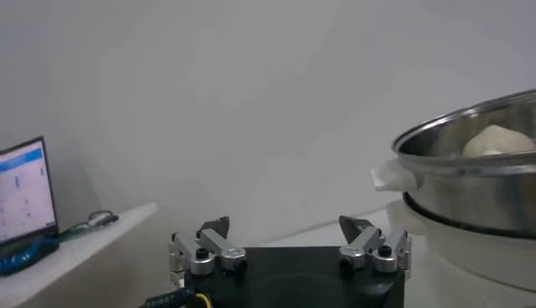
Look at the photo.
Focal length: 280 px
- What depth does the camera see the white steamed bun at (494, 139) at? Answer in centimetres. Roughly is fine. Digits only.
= 36
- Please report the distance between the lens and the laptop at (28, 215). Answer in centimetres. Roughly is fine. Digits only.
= 69
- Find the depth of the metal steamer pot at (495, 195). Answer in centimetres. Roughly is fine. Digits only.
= 23
